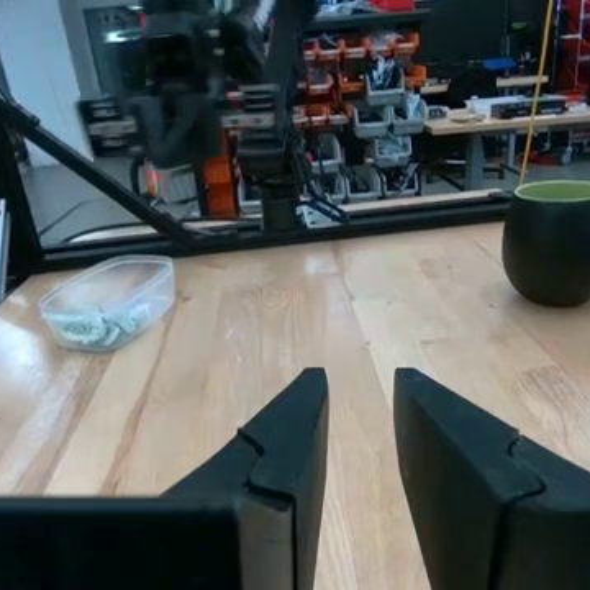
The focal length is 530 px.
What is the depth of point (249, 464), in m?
0.066
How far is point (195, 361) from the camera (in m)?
0.472
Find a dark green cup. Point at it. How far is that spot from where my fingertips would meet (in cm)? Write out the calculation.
Where the fingertips would meet: pixel (356, 389), depth ≈ 10.9 cm
Dark green cup: pixel (566, 241), depth ≈ 46.0 cm
Forward = object depth − fingertip depth = 46.0 − 10.9 = 35.1 cm
Right of the fingertips ≈ 21.6 cm
Down from the fingertips ≈ -6.8 cm
Distance = √(forward² + right² + down²) = √(35.1² + 21.6² + (-6.8)²) = 41.8 cm
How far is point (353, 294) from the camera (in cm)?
57.4
